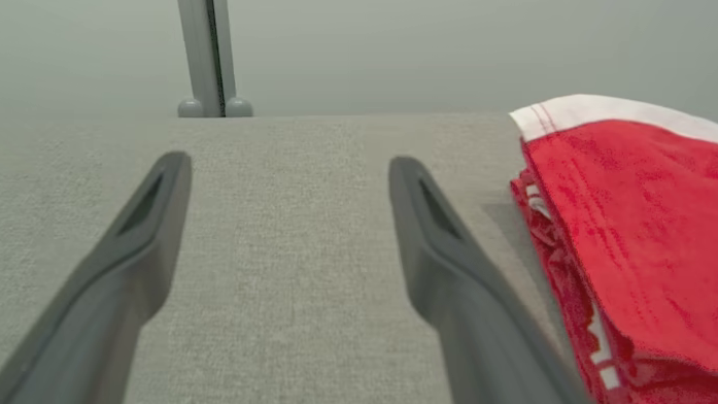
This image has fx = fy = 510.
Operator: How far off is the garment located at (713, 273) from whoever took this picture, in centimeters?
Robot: About 21.2 cm.
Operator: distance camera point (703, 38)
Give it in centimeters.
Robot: About 67.8 cm.
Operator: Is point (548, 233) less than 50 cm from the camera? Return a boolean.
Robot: True
